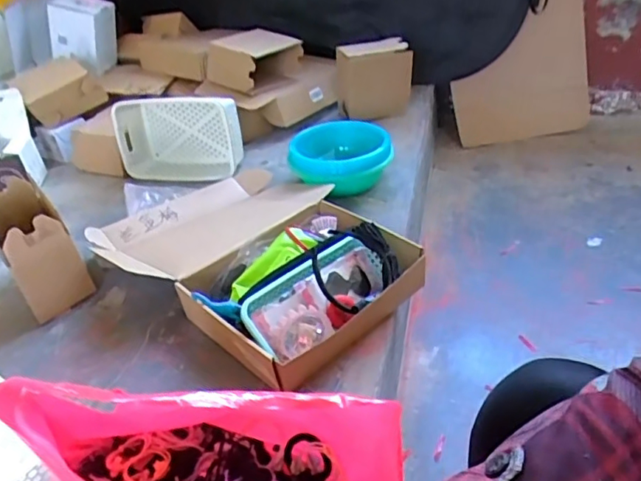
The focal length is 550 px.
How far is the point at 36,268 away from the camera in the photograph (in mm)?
977

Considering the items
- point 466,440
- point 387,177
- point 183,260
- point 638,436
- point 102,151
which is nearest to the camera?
point 638,436

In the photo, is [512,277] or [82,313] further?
[512,277]

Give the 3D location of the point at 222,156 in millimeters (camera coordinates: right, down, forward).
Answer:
(-259, -223, 1485)

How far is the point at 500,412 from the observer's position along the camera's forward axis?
0.43 m

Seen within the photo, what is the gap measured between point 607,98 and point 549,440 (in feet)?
5.82

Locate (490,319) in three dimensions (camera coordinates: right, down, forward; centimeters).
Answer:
(36.3, 17.0, 115.1)

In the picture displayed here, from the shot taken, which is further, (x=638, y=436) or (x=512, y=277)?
(x=512, y=277)

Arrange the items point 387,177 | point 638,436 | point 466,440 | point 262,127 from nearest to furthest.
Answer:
point 638,436, point 466,440, point 387,177, point 262,127

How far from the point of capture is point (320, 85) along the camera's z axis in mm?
1785

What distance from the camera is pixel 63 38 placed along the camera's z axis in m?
1.80

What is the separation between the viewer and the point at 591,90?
1.75 m

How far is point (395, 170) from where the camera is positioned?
1.32 m

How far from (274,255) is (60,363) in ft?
1.27

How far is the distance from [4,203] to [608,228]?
135.0 centimetres

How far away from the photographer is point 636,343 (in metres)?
1.06

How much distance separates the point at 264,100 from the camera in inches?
62.55

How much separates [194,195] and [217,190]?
0.06m

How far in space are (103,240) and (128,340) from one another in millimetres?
284

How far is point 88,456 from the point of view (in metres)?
0.64

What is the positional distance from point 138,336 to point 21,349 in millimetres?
185

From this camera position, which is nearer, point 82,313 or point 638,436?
point 638,436

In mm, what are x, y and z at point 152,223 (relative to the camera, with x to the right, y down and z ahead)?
(-364, -36, 1228)
